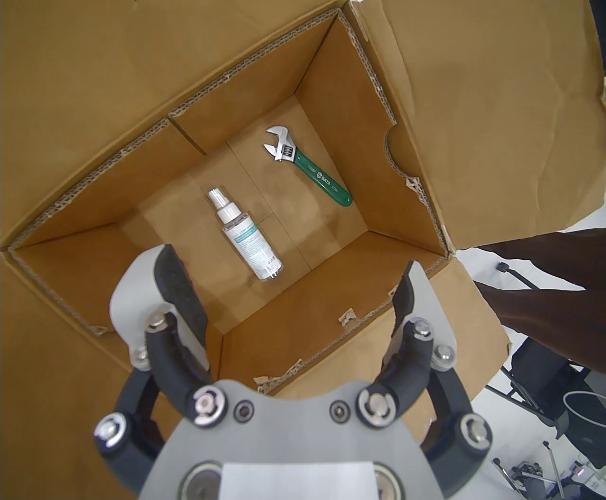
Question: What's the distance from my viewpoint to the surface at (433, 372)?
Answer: 3.1 inches

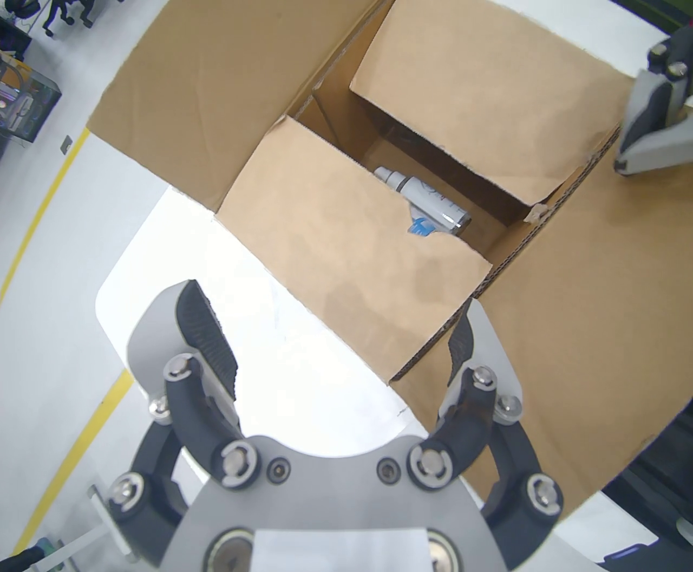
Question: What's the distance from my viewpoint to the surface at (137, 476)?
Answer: 2.5 inches

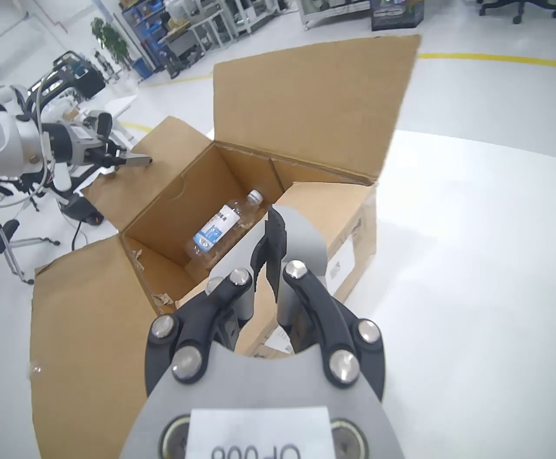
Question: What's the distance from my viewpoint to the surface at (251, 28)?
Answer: 149.6 inches

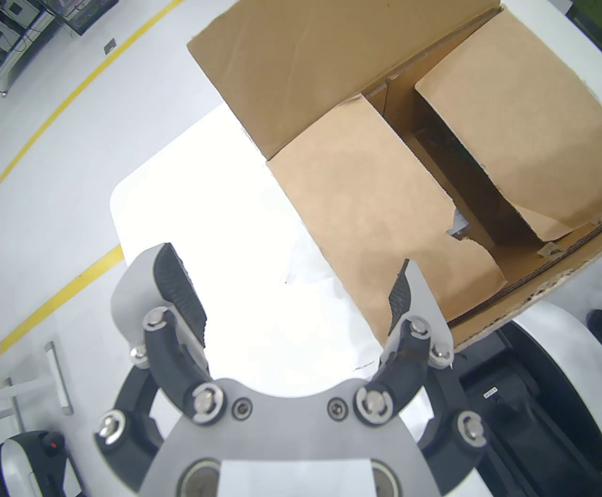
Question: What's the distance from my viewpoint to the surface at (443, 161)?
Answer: 13.5 inches

